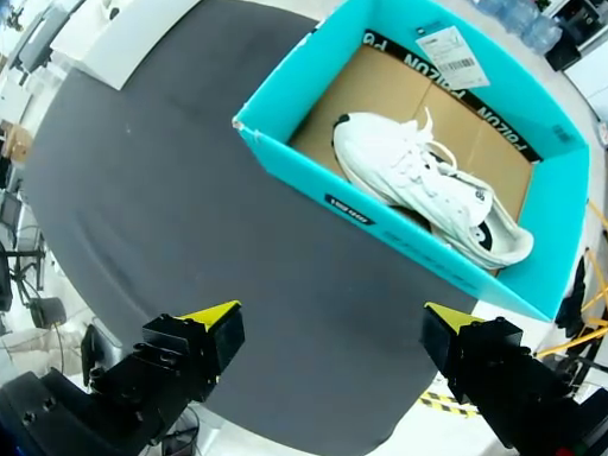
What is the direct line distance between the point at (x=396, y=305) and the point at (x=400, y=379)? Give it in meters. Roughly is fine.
It comes to 0.13 meters.
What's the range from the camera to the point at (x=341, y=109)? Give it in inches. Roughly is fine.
It's about 13 inches away.
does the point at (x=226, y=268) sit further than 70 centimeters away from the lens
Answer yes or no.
No.
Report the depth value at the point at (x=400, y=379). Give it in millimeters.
Its depth is about 326 millimeters.
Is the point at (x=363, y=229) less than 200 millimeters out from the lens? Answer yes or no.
No.
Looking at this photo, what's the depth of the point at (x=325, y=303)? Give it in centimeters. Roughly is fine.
It's roughly 34 centimeters from the lens.
